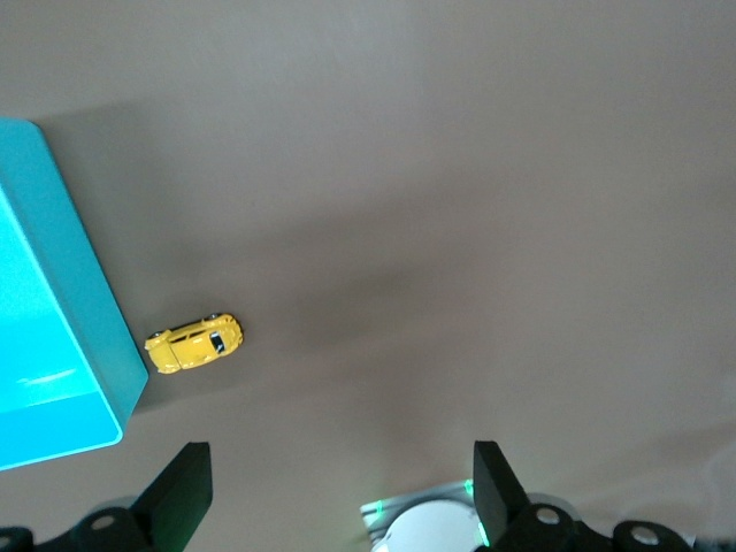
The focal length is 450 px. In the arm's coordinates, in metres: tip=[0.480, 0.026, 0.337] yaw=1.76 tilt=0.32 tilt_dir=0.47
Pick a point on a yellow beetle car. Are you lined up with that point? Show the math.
Yellow beetle car: at (190, 345)
Where the gripper would land: (331, 218)
Error right in the image ~ -0.160 m
Error up in the image ~ -0.127 m
Image right, in the arm's axes = (cos(yaw), sin(yaw)) = (cos(1.76), sin(1.76)) = (-0.188, 0.982)
Image up, in the arm's axes = (-sin(yaw), cos(yaw)) = (-0.982, -0.188)
Move = error right * image right + error up * image up = -0.160 * (-0.188, 0.982) + (-0.127) * (-0.982, -0.188) = (0.155, -0.133) m
Goal = tip + move = (0.480, 0.026) + (0.155, -0.133) = (0.635, -0.107) m
Length of the move = sqrt(0.155**2 + (-0.133)**2) = 0.204 m
Lined up (within 0.02 m)? 0.204 >= 0.02, so no
